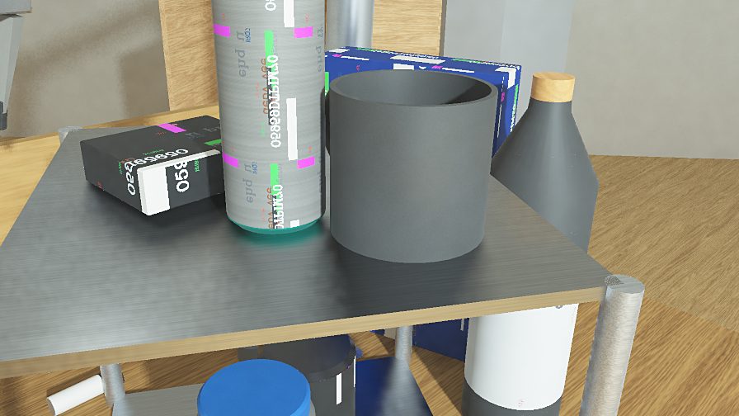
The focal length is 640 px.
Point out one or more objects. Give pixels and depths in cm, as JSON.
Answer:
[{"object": "mug", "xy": [409, 163], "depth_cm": 28.2}, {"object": "battery", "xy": [76, 394], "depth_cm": 57.9}, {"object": "box", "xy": [158, 163], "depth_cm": 34.6}, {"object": "bottle", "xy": [566, 196], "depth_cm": 46.1}]

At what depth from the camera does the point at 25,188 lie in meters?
0.918

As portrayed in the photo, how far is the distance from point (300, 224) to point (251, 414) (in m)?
0.124

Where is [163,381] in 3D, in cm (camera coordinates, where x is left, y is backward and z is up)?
(20.0, -62.1, -16.9)

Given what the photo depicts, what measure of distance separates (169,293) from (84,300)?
34 millimetres

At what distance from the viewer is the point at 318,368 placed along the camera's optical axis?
45.8cm

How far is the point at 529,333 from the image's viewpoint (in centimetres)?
50.6

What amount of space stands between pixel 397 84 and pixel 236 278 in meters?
0.138

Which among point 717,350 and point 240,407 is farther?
point 717,350

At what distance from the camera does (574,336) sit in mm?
706

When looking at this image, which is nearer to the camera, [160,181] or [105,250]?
[105,250]

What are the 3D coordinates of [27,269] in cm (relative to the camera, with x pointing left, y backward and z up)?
(15.5, -28.9, -2.8)

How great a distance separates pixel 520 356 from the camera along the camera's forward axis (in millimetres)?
515

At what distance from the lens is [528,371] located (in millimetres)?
520

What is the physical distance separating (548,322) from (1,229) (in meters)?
0.784

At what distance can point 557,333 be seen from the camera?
1.674 feet

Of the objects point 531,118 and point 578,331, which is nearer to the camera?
point 531,118

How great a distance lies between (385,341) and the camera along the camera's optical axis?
2.264 ft
